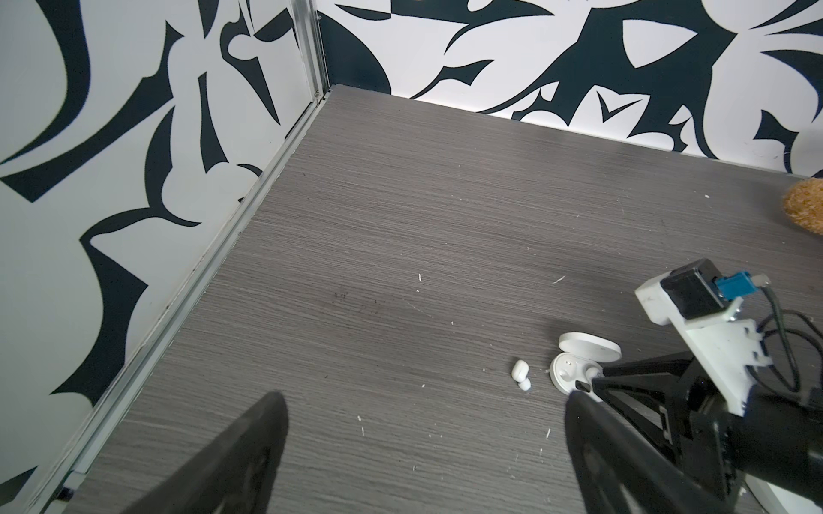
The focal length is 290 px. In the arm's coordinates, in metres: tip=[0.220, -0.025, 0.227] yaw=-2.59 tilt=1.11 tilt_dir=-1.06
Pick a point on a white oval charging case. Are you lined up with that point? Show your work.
White oval charging case: at (587, 350)
Spot straight below the gripper: (400, 452)
Error right in the image ≈ 0.192 m
Error up in the image ≈ 0.081 m
Image right, in the arm's axes = (cos(yaw), sin(yaw)) = (cos(-2.59), sin(-2.59)) = (-0.852, -0.524)
Image up, in the arm's axes = (-sin(yaw), cos(yaw)) = (0.524, -0.852)
Move = error right × image right + error up × image up = 0.192 × (-0.852, -0.524) + 0.081 × (0.524, -0.852) = (-0.121, -0.170) m
New position = tip + move = (0.220, -0.025) + (-0.121, -0.170) = (0.099, -0.195) m
Length of the move = √((-0.121)² + (-0.170)²) = 0.209 m
Lined up (within 0.02 m)? 0.209 ≥ 0.02, so no
